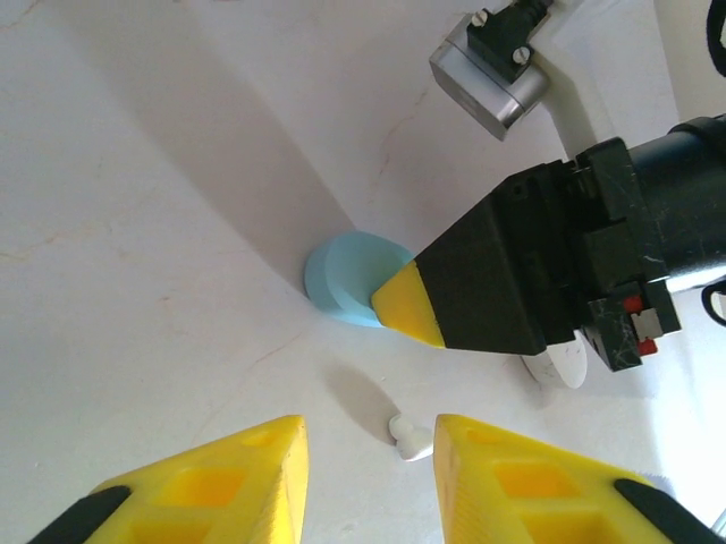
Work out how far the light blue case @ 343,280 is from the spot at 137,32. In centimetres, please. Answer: Around 13.2 centimetres, point to point.
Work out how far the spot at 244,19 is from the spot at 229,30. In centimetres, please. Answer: Around 1.1 centimetres, point to point.
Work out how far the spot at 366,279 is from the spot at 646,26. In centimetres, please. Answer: Around 62.4 centimetres, point to point.
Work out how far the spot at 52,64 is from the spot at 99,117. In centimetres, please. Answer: Around 2.3 centimetres, point to point.
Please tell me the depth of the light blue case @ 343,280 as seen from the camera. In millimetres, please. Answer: Approximately 193 millimetres.
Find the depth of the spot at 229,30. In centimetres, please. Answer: Approximately 20.6 centimetres.
